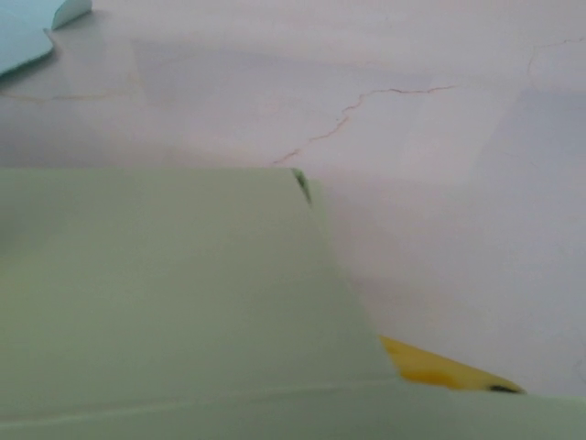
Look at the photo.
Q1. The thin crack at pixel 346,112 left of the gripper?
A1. no

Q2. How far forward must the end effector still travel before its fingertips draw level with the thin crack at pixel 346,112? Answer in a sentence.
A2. In the gripper's forward direction, the gap from the tips to the thin crack at pixel 346,112 measures 6.4 inches.

